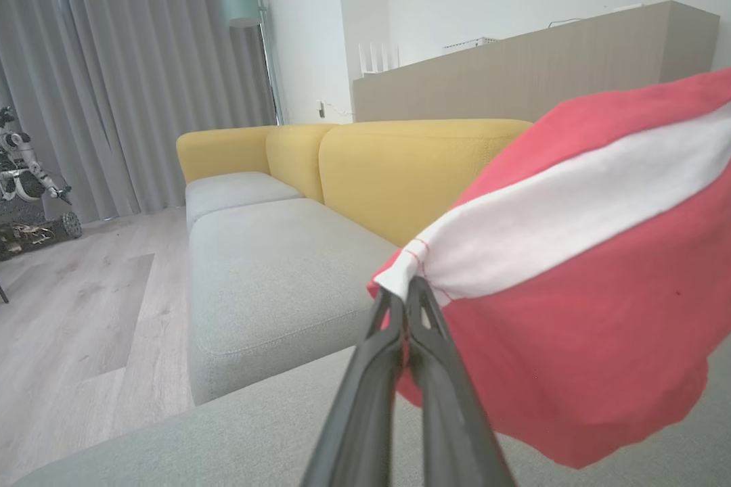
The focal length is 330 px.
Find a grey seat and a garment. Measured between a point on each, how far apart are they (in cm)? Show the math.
Grey seat: pixel (286, 259), depth ≈ 86.1 cm
Garment: pixel (600, 259), depth ≈ 11.4 cm
Difference in the image plane ≈ 37.3 cm
Depth difference = 86.1 - 11.4 = 74.7 cm
Straight-line distance = √(difference in the image plane² + depth difference²) = √(37.3² + 74.7²) = 83.5 cm
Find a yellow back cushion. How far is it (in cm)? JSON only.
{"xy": [398, 166], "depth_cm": 97.5}
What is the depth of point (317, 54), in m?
2.089
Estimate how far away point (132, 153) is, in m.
2.950
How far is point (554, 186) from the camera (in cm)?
11.7
